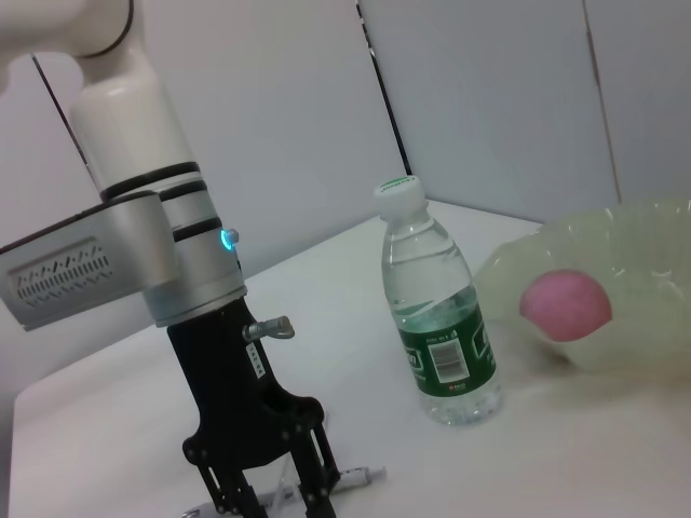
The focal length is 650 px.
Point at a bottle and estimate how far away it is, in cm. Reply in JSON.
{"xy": [428, 281], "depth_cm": 42.6}
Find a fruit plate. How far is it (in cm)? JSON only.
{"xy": [632, 247], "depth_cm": 56.9}
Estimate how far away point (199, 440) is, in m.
0.396
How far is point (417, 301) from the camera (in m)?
0.431
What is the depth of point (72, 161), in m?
0.811
